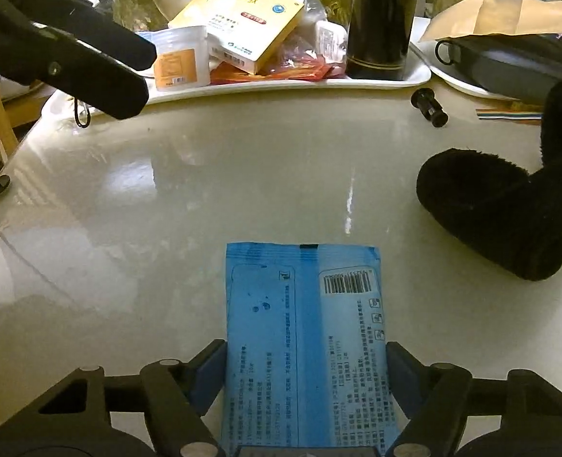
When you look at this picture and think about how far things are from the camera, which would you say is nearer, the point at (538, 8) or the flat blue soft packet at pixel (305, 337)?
the flat blue soft packet at pixel (305, 337)
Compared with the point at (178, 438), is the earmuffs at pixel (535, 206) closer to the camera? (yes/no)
no
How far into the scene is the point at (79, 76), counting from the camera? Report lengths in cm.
10.6 centimeters
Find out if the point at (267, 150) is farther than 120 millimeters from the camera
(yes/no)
yes
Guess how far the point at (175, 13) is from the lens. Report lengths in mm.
367 millimeters
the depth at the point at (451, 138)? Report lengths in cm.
28.0 centimeters
